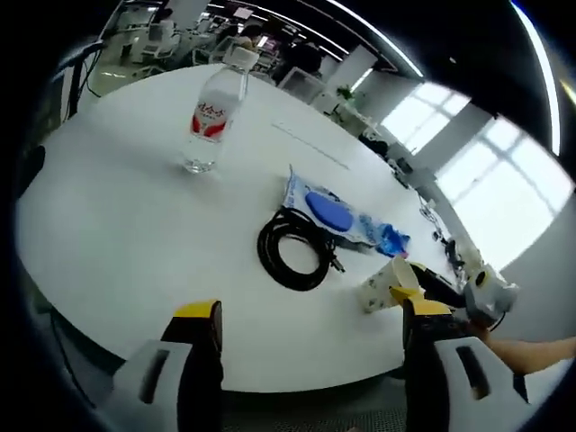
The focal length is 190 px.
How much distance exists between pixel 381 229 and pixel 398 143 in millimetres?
3004

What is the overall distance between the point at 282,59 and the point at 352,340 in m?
3.067

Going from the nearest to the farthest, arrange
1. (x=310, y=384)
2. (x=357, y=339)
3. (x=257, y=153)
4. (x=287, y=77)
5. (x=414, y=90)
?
(x=310, y=384) → (x=357, y=339) → (x=257, y=153) → (x=287, y=77) → (x=414, y=90)

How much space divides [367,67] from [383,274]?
6221 mm

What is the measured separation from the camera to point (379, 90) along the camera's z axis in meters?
4.410

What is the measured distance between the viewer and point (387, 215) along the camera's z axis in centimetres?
57.7

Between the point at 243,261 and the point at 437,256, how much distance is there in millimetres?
872

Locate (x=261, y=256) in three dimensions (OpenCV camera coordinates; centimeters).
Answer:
(-5.4, 4.2, 22.1)

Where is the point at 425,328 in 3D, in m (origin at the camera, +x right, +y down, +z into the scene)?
(0.054, 0.049, 0.065)

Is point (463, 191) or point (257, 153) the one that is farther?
point (463, 191)

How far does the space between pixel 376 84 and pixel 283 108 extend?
6099mm

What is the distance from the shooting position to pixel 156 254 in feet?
0.478

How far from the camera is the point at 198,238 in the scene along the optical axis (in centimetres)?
18.8

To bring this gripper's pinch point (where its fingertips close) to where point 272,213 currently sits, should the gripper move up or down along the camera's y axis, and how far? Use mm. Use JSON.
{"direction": "up", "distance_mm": 62}

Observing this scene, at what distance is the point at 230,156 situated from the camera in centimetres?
30.2

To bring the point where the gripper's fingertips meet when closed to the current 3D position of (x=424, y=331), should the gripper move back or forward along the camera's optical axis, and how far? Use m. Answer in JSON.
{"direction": "back", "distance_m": 0.062}

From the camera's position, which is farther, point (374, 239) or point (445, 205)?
point (445, 205)

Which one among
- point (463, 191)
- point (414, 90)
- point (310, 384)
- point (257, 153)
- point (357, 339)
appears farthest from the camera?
point (414, 90)

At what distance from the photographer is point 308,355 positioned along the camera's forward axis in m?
0.175

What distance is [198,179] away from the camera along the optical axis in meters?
0.233

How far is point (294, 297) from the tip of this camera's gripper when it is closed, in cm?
10.2

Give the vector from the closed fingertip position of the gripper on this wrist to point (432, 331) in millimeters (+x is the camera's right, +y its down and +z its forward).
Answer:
(58, -2, -64)

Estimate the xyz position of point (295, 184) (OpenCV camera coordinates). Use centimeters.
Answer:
(-1.9, -6.8, 33.9)

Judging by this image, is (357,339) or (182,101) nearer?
(357,339)

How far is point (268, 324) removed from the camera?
0.581ft

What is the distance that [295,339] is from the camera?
182mm

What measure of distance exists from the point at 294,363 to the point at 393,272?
0.171 meters
